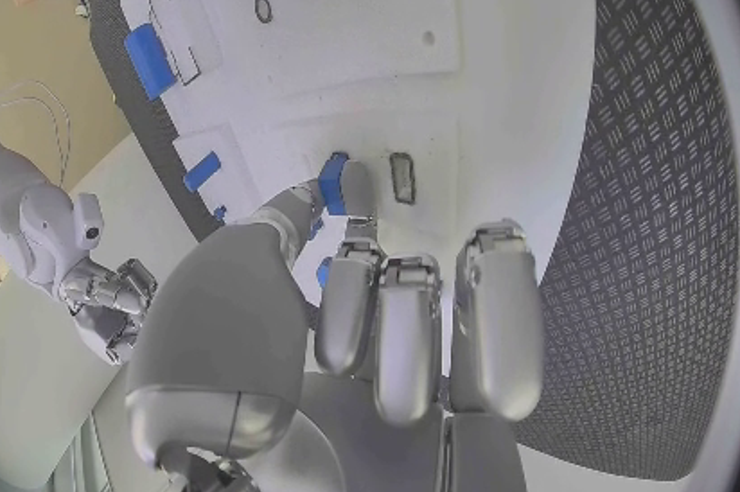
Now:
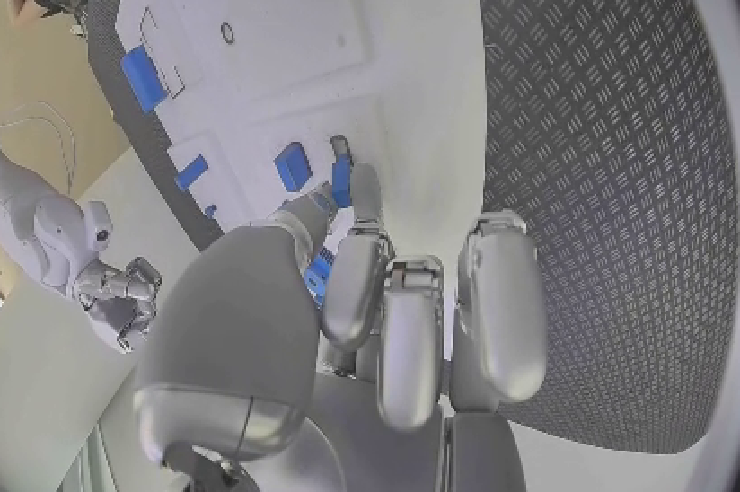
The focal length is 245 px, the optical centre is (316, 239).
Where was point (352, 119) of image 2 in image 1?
[427, 136]
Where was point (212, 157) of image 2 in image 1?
[227, 155]
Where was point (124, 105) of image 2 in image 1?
[127, 90]
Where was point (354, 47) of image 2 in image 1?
[445, 50]
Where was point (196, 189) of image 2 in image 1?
[206, 190]
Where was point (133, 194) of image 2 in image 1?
[134, 183]
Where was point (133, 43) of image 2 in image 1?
[140, 20]
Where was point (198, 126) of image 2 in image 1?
[212, 119]
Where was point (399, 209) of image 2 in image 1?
[458, 241]
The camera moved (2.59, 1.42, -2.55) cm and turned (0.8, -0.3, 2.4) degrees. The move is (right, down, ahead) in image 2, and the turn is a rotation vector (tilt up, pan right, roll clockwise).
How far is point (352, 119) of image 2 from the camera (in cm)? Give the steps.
Same point in image 1: (427, 136)
Lens distortion: too large to triangulate
Estimated depth: about 11.9 cm
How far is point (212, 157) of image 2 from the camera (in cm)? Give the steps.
Same point in image 1: (227, 155)
Lens distortion: too large to triangulate
Estimated depth: about 22.7 cm
